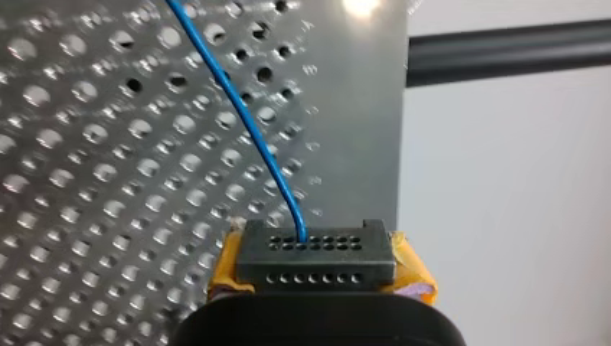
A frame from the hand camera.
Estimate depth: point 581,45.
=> About 26.4 cm.
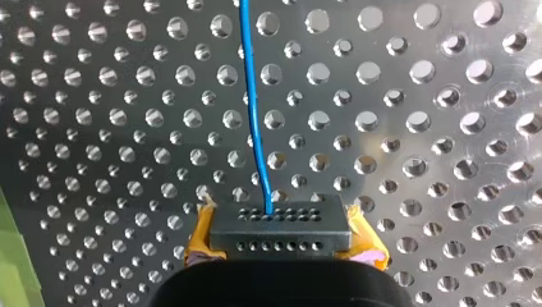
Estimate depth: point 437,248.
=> About 17.8 cm.
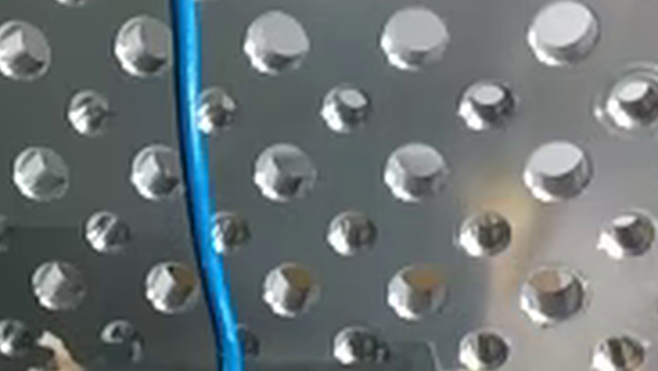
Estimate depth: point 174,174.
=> About 17.0 cm.
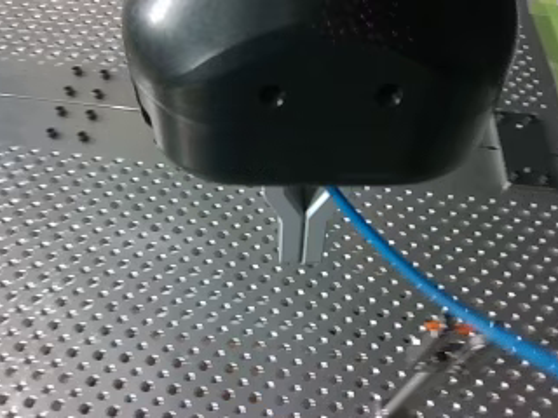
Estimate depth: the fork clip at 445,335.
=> About 26.7 cm.
